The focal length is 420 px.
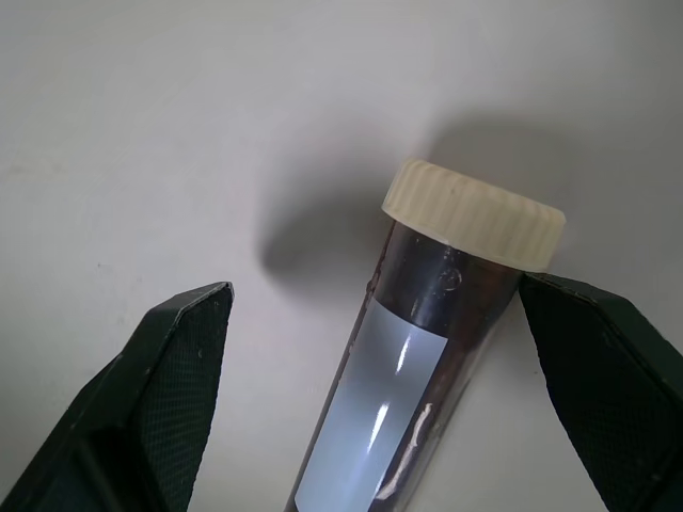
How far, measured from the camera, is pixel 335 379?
121 mm

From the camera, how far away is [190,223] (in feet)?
0.40

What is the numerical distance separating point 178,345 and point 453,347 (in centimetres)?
5.4

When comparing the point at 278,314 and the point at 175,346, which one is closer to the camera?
the point at 175,346

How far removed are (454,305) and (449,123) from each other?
0.04m

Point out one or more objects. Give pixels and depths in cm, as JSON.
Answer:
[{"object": "tube", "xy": [427, 362], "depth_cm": 8.9}]

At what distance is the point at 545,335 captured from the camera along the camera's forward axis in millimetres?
85

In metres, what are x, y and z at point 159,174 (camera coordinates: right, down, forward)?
(-0.051, -0.023, 0.122)

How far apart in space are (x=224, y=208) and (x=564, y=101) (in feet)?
0.29

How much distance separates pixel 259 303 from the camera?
123mm

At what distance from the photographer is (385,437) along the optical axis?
9.5 cm

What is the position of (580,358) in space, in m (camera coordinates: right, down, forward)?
(0.043, 0.018, 0.073)

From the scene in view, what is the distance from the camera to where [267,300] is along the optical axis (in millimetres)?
123

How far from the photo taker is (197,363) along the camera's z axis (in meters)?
0.08

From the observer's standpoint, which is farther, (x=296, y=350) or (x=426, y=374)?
(x=296, y=350)

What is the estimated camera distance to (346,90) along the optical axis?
0.10 m

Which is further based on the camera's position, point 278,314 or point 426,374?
point 278,314
